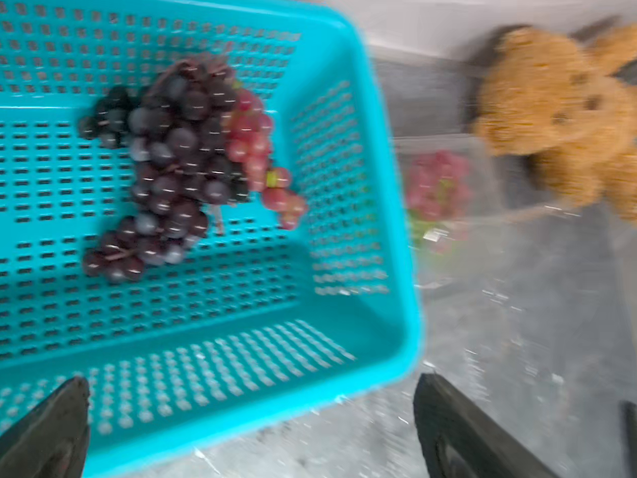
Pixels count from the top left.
depth reading for the surface at x=276, y=391 (centimetres): 21.1
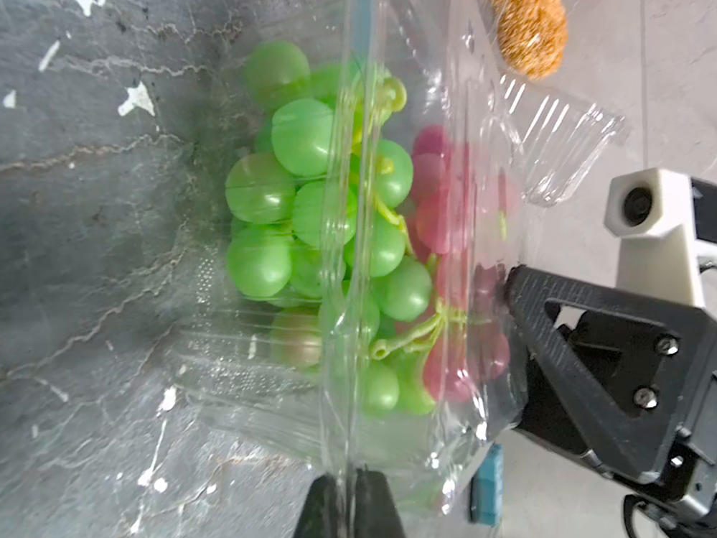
depth reading for the surface at x=56, y=503 (centimetres): 9.9
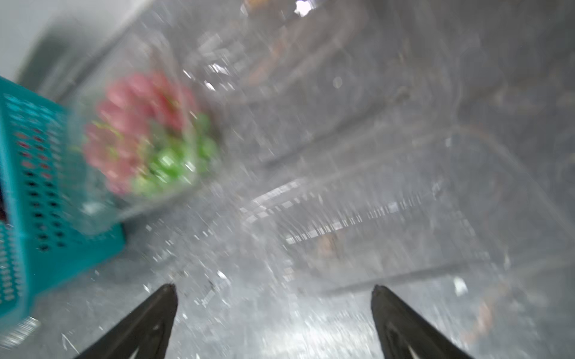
depth reading for the surface at x=203, y=20 (centimetres): 22.7
